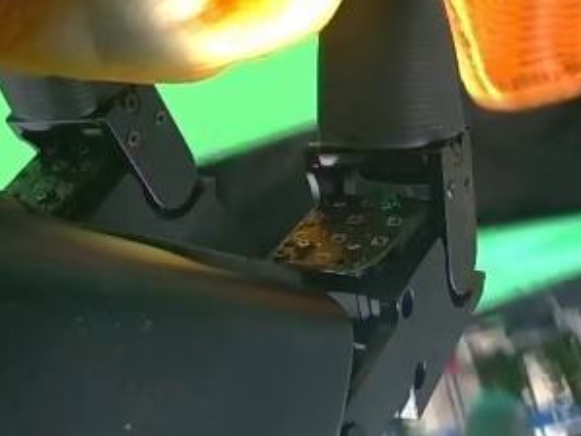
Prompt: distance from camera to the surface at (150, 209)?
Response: 140 mm

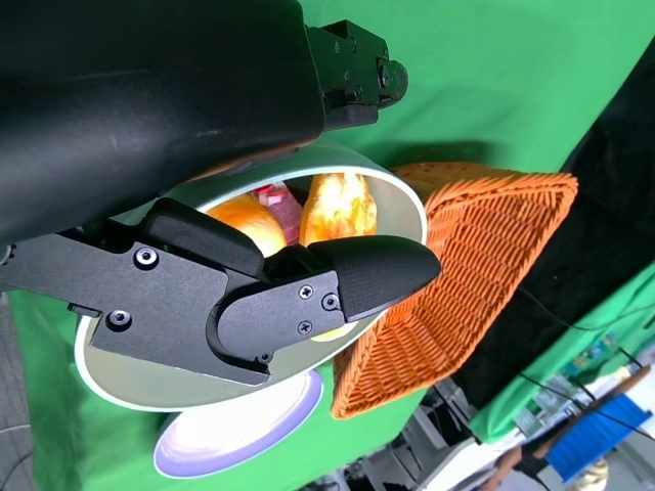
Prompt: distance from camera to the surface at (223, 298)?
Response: 113 mm

